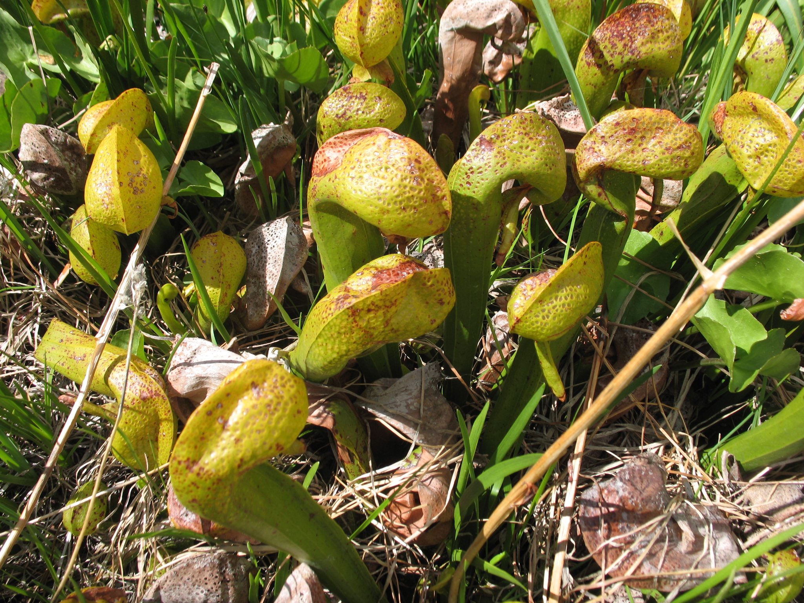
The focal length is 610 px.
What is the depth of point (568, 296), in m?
0.276
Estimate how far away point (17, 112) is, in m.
0.440
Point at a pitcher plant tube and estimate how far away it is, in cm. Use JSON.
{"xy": [485, 214], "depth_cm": 32.2}
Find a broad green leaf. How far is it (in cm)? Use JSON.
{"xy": [744, 343], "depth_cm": 35.3}
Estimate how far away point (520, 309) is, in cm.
28.0
